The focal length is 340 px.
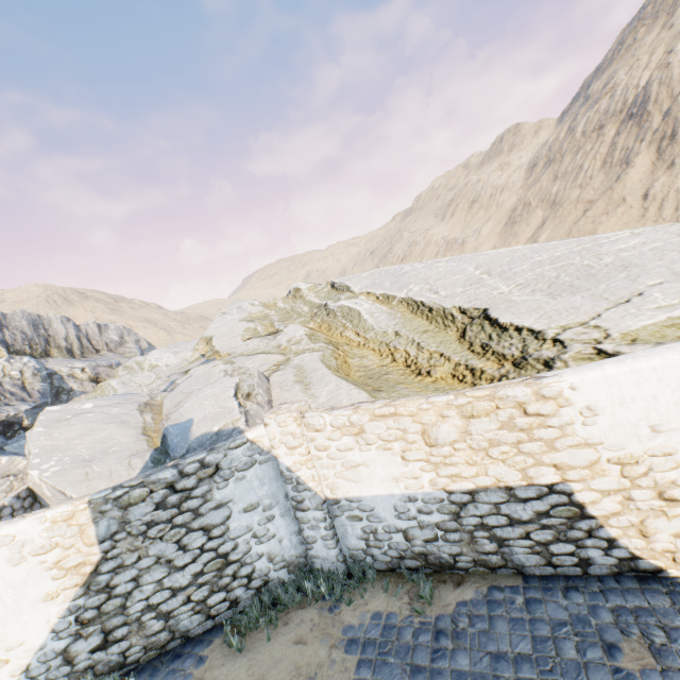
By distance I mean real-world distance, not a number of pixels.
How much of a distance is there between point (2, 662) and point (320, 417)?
603cm

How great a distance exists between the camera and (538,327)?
7.19m

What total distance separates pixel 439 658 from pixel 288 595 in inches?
108

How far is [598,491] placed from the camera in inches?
182

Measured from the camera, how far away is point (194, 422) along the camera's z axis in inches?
298

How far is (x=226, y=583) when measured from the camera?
6.07m

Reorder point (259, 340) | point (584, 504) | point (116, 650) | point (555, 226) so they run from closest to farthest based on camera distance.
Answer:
point (584, 504), point (116, 650), point (259, 340), point (555, 226)

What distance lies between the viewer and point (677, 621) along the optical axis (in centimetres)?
404

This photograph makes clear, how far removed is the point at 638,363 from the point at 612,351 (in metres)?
2.20

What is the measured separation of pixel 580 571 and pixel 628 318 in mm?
4534

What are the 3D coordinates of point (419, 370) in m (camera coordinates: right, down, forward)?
(2.16, 0.83, 9.27)

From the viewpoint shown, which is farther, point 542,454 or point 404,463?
point 404,463

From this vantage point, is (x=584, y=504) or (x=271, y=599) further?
(x=271, y=599)

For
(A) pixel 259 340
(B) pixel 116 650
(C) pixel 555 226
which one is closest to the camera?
(B) pixel 116 650

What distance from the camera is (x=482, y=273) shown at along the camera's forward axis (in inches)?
394

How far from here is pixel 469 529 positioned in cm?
536

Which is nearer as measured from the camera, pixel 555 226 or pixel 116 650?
pixel 116 650

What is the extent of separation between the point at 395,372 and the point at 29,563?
8047 mm

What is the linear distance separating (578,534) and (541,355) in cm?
326

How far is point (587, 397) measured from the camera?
14.6ft

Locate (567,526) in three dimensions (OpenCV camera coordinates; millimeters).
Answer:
(3252, 2661, 4852)

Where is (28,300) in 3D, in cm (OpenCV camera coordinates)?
(-5606, -716, 6112)

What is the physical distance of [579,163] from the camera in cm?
4538
